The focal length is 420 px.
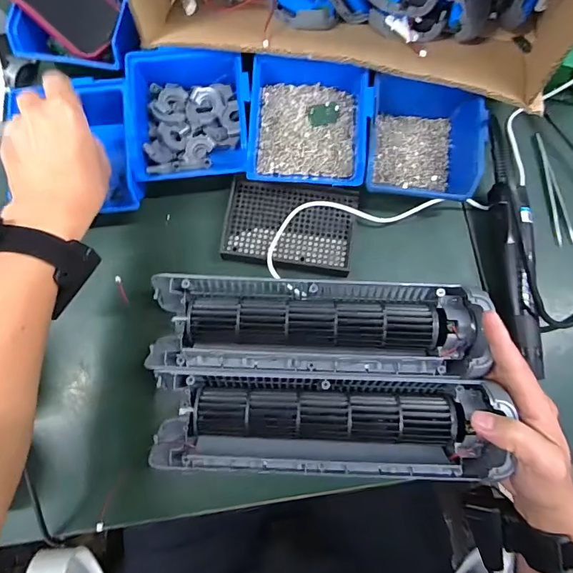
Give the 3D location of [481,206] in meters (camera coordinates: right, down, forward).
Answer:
(0.210, -0.086, 0.455)

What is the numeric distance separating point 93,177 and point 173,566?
0.45m

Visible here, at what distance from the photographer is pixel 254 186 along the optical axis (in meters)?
0.45

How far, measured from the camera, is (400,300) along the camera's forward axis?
414 mm

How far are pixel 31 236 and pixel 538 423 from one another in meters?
0.42

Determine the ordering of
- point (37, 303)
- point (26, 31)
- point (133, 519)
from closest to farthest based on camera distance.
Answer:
1. point (37, 303)
2. point (133, 519)
3. point (26, 31)

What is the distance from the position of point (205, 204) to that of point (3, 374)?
0.27 m

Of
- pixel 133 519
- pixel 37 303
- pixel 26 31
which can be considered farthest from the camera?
pixel 26 31

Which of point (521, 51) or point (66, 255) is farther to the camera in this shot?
point (521, 51)

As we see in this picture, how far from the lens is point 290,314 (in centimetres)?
38.1

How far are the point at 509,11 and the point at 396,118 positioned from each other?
162 mm

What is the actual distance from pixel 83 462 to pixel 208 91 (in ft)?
1.34

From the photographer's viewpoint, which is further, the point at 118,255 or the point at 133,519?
the point at 118,255

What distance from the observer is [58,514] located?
0.40m

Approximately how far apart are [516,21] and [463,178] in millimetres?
182

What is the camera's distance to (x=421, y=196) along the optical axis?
426mm

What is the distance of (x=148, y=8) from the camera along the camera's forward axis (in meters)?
0.41

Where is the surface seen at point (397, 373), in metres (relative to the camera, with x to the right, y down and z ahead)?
(0.100, 0.078, 0.378)

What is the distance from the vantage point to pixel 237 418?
0.37 meters

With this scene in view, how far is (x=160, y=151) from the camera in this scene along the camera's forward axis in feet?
1.50

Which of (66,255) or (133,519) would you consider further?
(133,519)

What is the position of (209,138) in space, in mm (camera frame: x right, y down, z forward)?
(-84, -161, 459)

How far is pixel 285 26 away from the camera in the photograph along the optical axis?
44.8 cm
